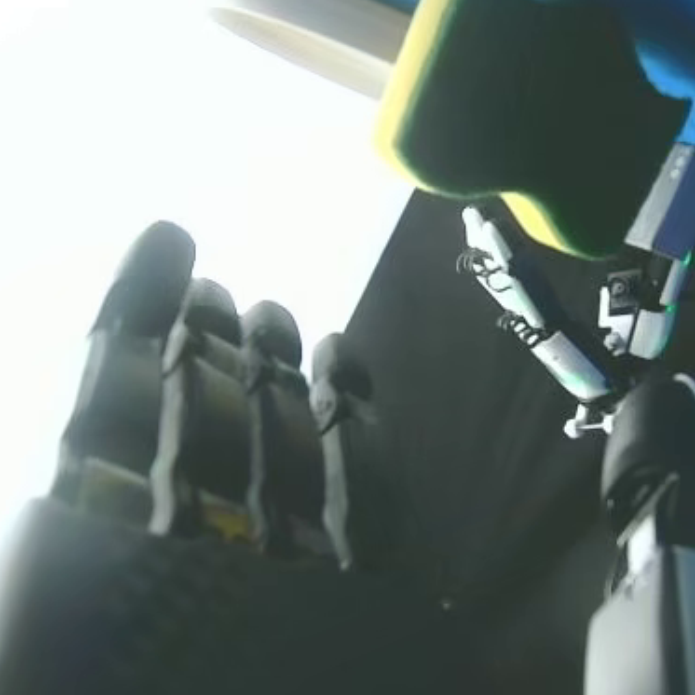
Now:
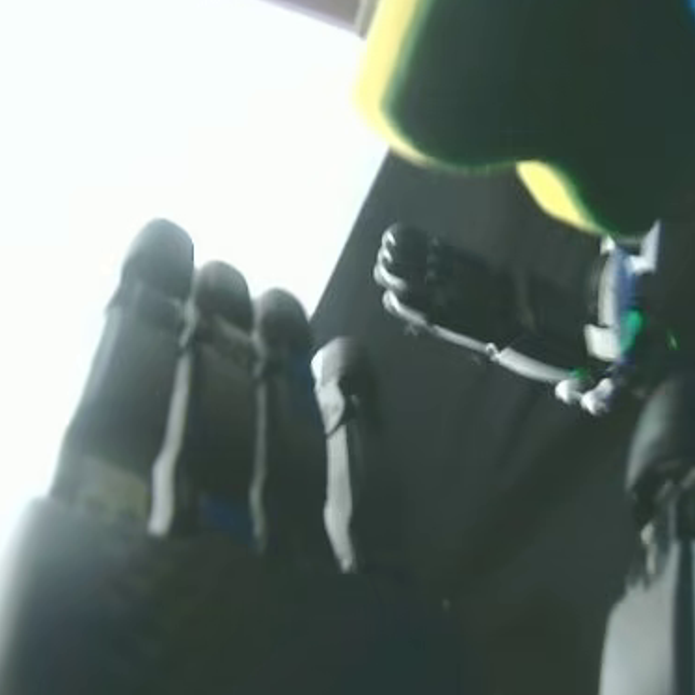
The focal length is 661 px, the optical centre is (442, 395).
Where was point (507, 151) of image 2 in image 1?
[493, 181]
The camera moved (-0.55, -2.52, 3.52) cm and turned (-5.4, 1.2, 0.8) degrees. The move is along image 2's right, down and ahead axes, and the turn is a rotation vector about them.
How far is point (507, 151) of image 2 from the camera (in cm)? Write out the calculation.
In image 1: (493, 181)
Lens distortion: small
Corrected for the turn = (493, 181) rotated by (5.4, -1.2, -0.8) degrees = (477, 110)
Parallax in y = 110 - 151 = -41 px
Pixels from centre = 110 - 395 = -285 px
Depth = (focal length * move down - pixels from centre * move ahead) / parallax = (661 * (-2.52) - (-285) * 3.52) / (-41) = (-1665.72 - (-1003.2)) / (-41) = -662.52 / (-41) = 16.2 cm
